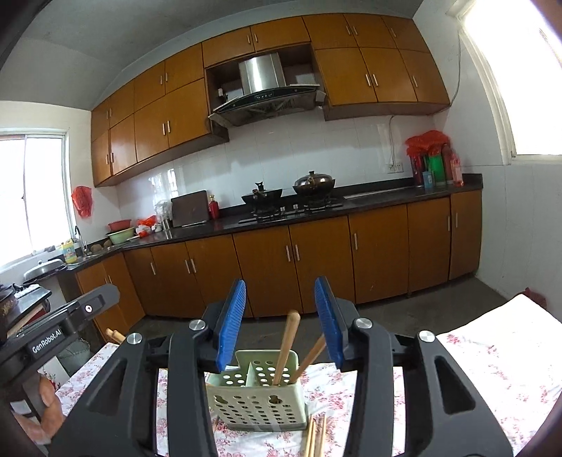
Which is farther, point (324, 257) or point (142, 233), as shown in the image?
point (142, 233)

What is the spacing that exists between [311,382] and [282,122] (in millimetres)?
1913

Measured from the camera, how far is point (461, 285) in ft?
4.143

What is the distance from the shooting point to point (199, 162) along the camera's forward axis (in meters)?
1.952

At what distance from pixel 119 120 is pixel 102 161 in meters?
0.483

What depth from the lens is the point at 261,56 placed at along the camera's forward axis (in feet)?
4.467

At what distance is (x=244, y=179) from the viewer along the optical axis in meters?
1.927

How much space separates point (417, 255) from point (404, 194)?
460 mm

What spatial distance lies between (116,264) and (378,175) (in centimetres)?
248.8

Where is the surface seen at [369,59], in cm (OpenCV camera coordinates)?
(70.8, -134.2, 122.6)

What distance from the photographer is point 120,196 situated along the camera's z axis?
2167mm

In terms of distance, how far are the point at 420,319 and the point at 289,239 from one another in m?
1.053

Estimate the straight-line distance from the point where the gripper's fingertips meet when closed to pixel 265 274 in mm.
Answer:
1356

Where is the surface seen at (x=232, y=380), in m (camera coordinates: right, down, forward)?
(-0.067, 0.212, 0.242)

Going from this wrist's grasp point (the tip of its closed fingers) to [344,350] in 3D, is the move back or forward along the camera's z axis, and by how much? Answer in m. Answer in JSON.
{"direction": "back", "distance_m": 0.059}

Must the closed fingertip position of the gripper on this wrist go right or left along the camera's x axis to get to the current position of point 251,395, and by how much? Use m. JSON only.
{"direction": "left", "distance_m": 0.035}

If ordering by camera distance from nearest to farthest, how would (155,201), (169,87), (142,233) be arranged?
(169,87) → (142,233) → (155,201)

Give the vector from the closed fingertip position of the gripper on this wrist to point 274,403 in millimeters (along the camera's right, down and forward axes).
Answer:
(-9, 179, 73)

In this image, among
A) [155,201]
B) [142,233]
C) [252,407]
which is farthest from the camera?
[155,201]

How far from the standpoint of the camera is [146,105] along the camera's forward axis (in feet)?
4.924

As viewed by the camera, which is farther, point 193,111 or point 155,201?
point 155,201

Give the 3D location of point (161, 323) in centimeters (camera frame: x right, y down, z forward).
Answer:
(-110.5, 88.5, 165.5)

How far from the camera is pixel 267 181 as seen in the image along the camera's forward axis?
6.247 ft

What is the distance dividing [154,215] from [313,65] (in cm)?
220.4

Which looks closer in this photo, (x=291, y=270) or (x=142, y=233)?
(x=291, y=270)

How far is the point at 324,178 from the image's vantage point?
59.03 inches

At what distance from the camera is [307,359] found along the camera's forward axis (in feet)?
0.546
